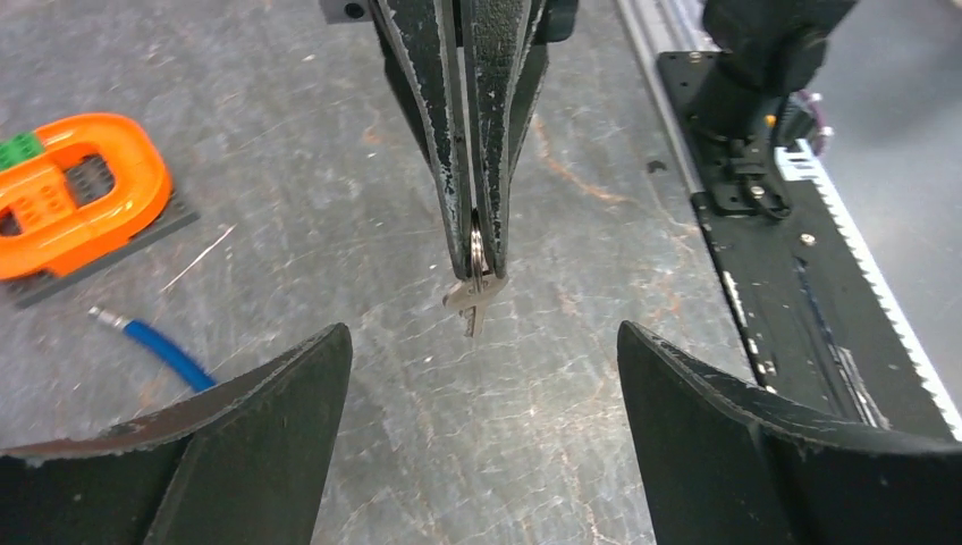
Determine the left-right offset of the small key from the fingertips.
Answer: Left: 0.2 inches
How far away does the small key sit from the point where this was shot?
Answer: Approx. 5.4 inches
